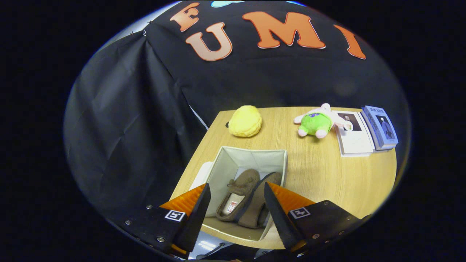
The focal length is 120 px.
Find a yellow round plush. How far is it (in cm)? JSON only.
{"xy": [245, 121], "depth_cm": 48.6}
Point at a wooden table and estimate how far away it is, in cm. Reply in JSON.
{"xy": [327, 174], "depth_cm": 28.8}
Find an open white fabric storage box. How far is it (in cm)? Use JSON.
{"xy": [251, 154], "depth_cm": 31.1}
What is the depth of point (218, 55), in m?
0.53
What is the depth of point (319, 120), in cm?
34.0
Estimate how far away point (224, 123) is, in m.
0.70
